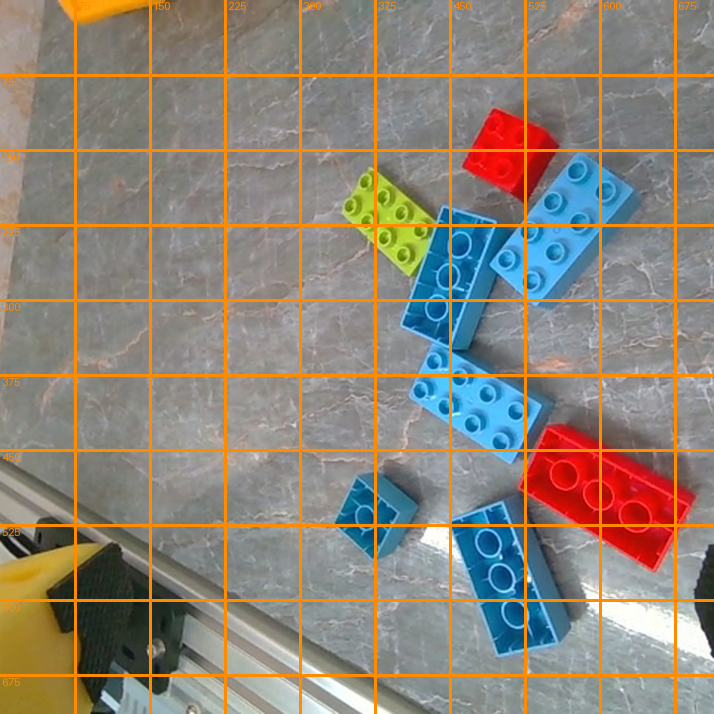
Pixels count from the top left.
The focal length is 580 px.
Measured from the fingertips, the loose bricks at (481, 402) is one hundred eighty-one millimetres away.
